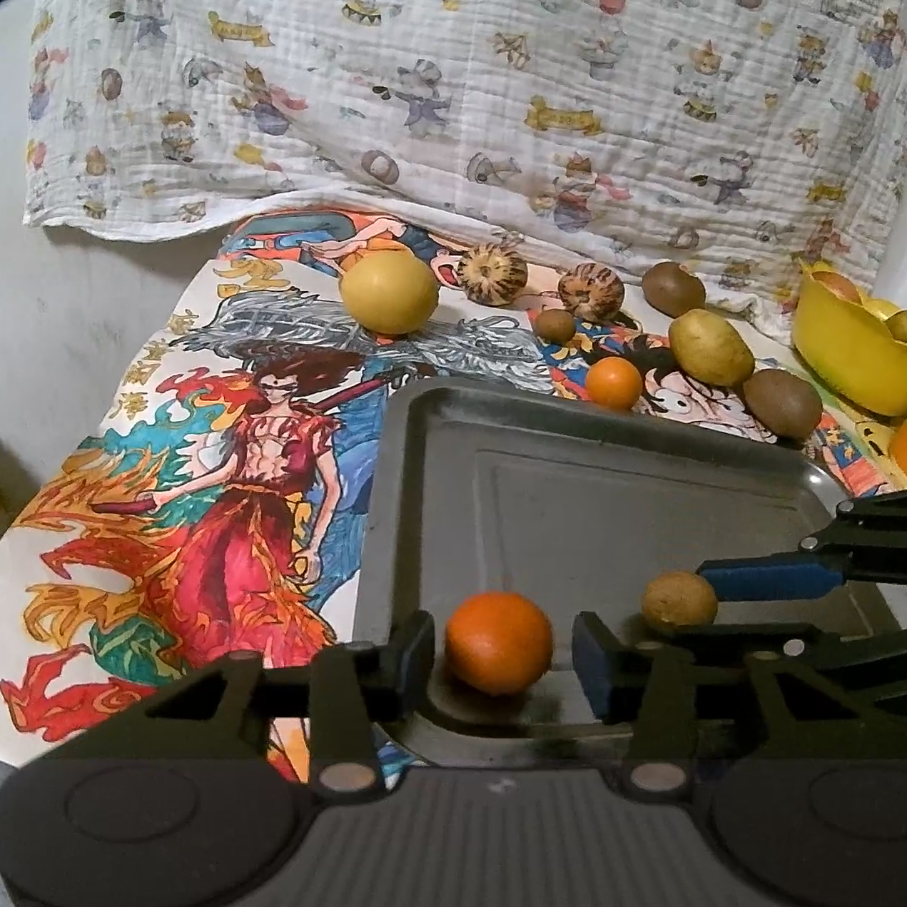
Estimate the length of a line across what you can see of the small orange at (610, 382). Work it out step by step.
True size ~ 3.7 cm
Edge pixels: (586, 376), (643, 391)
Size in pixels = sqrt((643 - 586)**2 + (391 - 376)**2) = 59 px
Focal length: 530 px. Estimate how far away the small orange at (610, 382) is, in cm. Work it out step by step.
Depth = focal length * true size / size in pixels = 530 * 3.7 / 59 = 33.2 cm
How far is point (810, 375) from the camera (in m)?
0.490
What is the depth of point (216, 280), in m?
0.301
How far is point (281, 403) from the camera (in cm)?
24.2
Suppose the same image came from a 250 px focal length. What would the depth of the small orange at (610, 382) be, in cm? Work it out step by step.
Depth = focal length * true size / size in pixels = 250 * 3.7 / 59 = 15.7 cm
